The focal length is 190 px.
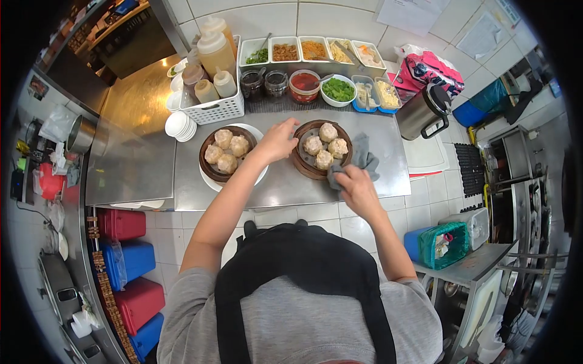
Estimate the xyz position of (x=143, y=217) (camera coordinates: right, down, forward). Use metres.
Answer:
(-1.238, 0.238, 1.176)

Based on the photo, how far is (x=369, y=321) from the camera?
16.2 cm

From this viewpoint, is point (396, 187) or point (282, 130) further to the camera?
point (396, 187)

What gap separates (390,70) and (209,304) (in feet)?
2.70

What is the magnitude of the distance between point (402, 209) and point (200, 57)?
1.56 meters

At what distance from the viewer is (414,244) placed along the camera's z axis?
1086mm

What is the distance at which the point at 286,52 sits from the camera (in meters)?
0.48

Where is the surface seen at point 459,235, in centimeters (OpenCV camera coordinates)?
(125.6, 34.7, 94.2)

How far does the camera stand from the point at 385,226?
0.35 m

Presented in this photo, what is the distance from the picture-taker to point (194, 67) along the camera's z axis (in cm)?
33.6

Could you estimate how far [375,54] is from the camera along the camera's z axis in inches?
18.11

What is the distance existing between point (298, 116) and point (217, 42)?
30.2cm

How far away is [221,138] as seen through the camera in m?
0.41

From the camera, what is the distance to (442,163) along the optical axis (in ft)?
2.04

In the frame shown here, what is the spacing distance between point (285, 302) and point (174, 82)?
629 millimetres

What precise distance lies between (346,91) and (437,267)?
1.18 metres

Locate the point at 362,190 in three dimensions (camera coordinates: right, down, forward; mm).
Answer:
(141, 2, 355)

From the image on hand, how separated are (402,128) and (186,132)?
2.382 feet

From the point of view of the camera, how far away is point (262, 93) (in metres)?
0.48
